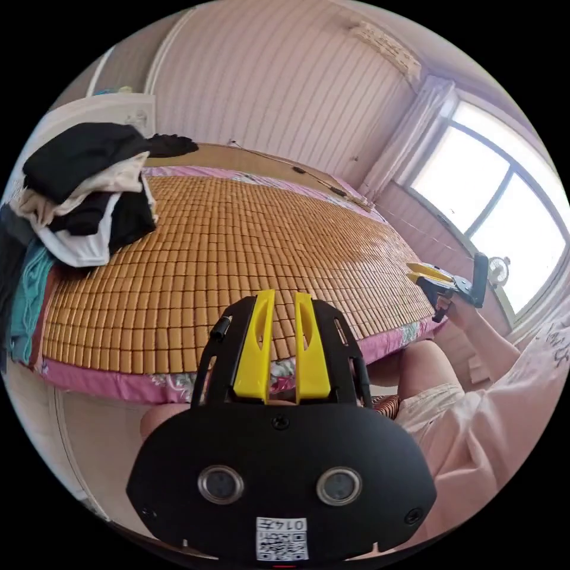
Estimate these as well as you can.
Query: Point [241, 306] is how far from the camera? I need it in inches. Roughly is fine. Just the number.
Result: 4
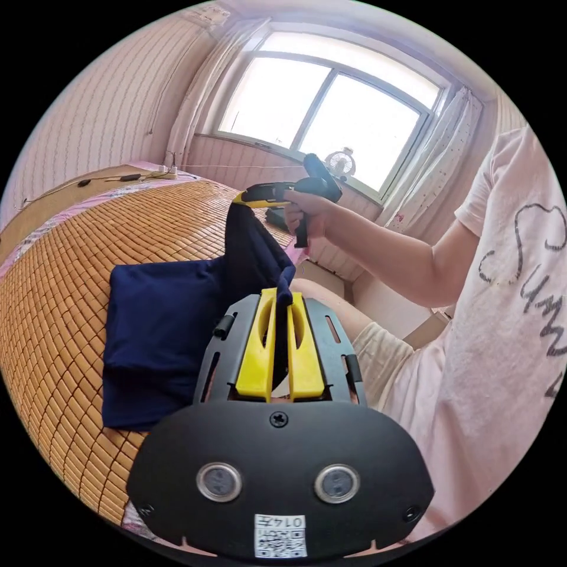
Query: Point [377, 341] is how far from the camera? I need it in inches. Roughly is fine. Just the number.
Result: 10
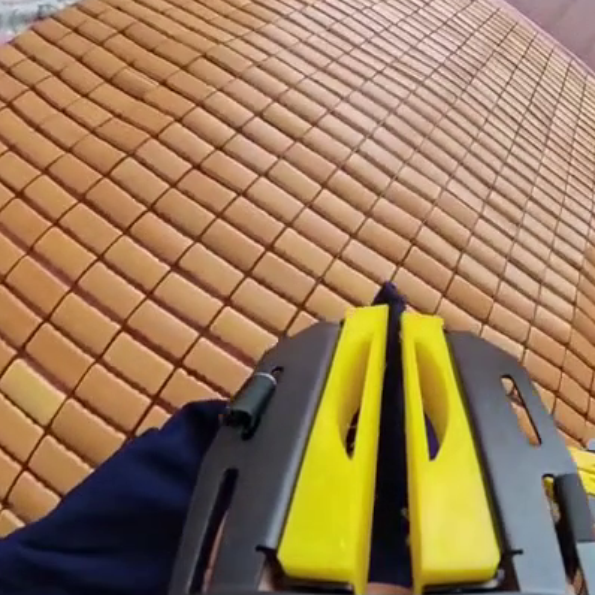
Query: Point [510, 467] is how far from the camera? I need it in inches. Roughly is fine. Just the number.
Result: 3
